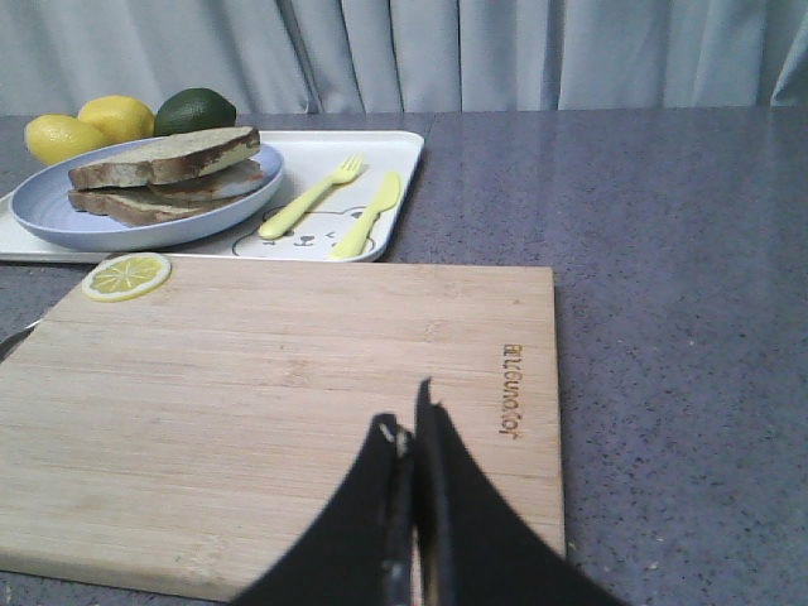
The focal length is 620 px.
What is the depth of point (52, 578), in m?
0.27
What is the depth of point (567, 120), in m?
0.69
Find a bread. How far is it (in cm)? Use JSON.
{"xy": [183, 157], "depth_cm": 46.8}
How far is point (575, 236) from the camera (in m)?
0.48
